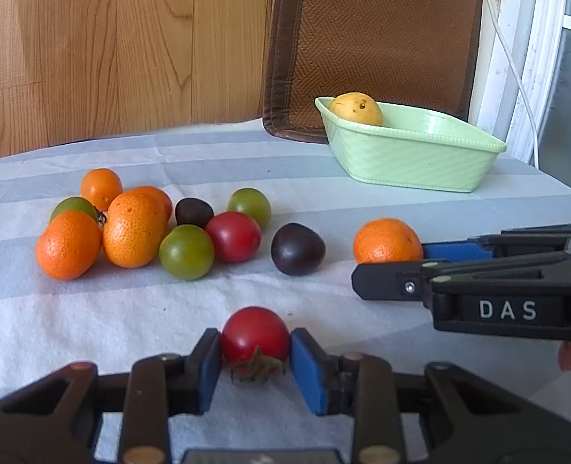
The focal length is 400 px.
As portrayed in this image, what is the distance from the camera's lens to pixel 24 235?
22.3 centimetres

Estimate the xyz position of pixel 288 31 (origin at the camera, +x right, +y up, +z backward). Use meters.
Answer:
(0.007, 0.249, -0.450)

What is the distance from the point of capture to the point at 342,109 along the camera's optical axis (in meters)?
0.412

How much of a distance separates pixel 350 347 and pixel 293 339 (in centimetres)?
4.8

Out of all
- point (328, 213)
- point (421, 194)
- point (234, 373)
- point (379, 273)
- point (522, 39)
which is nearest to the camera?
point (234, 373)

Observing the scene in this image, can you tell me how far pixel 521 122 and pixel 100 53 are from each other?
0.662 meters

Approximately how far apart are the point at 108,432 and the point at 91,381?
5.5cm

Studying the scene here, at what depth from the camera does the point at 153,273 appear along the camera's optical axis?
0.682ft

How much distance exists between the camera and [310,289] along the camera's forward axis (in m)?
0.212

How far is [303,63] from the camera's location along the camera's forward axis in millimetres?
481

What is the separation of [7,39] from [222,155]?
0.289 meters

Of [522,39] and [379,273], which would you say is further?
[522,39]

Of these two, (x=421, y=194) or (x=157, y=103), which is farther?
(x=157, y=103)

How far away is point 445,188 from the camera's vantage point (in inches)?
14.00

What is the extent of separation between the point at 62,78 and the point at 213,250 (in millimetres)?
332

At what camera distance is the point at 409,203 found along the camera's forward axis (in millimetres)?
324

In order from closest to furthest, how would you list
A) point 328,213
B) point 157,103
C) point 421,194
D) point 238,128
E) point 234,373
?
point 234,373 < point 328,213 < point 421,194 < point 157,103 < point 238,128

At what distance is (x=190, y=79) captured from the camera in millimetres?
450

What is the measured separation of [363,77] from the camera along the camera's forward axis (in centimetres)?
52.6

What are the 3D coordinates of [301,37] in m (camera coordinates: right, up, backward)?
(0.023, 0.245, -0.461)

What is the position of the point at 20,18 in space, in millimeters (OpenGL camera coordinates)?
(-287, 240, -321)

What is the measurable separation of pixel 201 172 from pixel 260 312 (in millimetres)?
213

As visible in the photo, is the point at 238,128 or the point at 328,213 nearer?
the point at 328,213
